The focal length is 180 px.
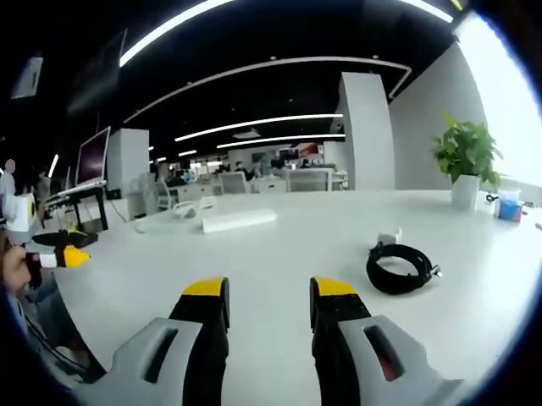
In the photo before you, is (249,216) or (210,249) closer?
(210,249)

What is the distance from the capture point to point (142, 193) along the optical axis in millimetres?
3242

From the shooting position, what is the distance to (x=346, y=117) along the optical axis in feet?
8.479

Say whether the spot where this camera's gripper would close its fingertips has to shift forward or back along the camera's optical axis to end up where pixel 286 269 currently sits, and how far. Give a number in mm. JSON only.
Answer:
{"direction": "forward", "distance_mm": 111}

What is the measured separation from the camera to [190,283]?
0.658ft

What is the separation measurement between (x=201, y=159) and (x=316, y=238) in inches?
202.50

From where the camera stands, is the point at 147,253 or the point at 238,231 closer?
the point at 147,253

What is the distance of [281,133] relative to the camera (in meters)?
4.827

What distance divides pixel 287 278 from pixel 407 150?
3.670 metres

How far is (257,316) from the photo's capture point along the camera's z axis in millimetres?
144

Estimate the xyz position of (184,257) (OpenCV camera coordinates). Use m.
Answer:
(-0.153, 0.096, 0.283)

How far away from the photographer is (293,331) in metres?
0.122

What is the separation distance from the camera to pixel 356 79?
2.275 metres

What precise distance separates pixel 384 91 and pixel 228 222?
3.344 m

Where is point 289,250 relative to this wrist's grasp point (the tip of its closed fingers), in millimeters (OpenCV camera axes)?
(21, 27, 177)

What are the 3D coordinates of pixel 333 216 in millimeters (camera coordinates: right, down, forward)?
(181, 39, 500)

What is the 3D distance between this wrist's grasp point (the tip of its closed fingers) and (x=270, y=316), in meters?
0.054

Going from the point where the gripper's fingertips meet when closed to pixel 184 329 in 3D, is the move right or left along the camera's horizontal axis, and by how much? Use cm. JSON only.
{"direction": "left", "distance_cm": 4.5}

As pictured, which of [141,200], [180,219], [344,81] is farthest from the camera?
[141,200]

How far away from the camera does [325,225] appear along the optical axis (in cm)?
43.2

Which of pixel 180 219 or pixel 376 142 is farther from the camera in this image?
pixel 376 142

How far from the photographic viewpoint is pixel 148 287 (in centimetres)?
17.8

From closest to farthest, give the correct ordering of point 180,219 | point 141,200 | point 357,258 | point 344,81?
point 357,258 < point 180,219 < point 344,81 < point 141,200

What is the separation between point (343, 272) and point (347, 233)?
165mm

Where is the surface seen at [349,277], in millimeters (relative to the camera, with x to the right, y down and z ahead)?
(99, 93, 199)

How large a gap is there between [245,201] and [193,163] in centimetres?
470.2

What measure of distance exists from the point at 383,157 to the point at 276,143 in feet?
10.729
